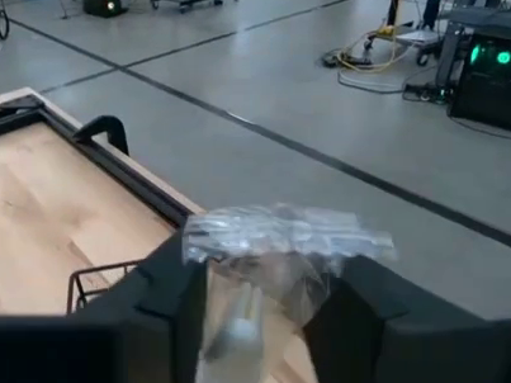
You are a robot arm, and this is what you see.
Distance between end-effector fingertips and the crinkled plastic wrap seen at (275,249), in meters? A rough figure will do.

0.03 m

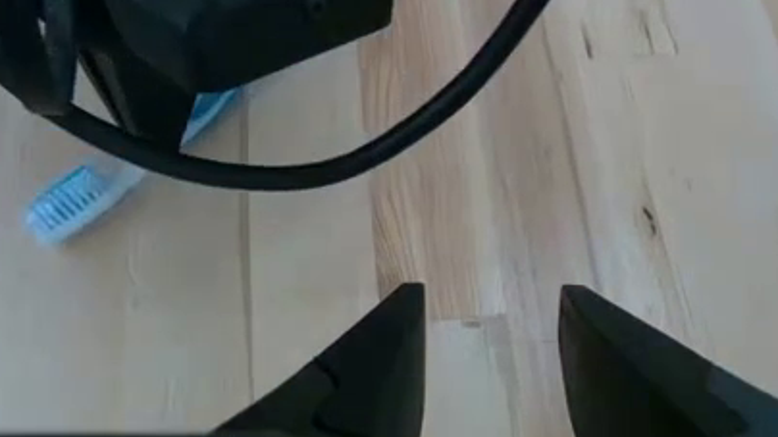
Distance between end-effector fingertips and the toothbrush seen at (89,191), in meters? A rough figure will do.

0.17 m

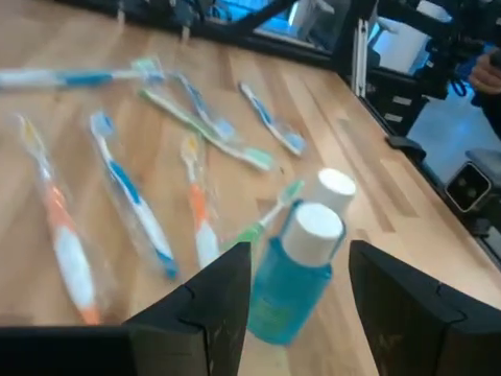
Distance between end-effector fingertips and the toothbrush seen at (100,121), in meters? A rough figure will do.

0.27 m

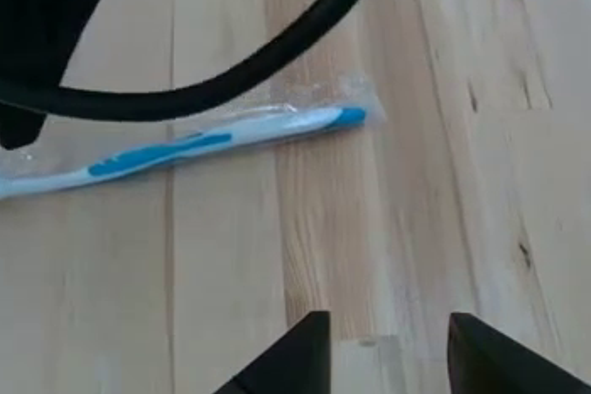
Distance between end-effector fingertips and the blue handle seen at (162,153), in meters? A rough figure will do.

0.16 m

